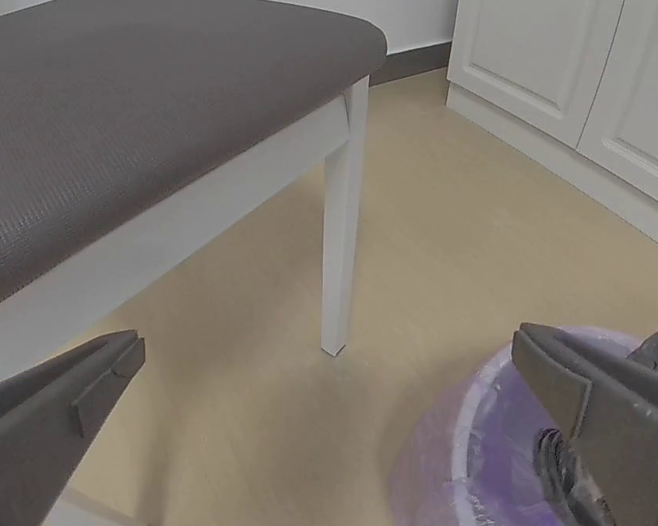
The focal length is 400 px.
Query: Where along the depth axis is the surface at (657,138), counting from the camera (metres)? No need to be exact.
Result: around 0.59 m
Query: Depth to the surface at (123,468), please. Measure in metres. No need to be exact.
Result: around 0.45 m
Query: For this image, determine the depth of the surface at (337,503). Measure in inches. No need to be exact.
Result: around 18 in
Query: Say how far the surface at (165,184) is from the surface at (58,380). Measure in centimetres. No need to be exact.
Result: around 10 cm
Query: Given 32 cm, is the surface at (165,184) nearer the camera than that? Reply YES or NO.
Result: YES
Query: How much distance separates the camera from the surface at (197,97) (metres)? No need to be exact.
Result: around 0.17 m
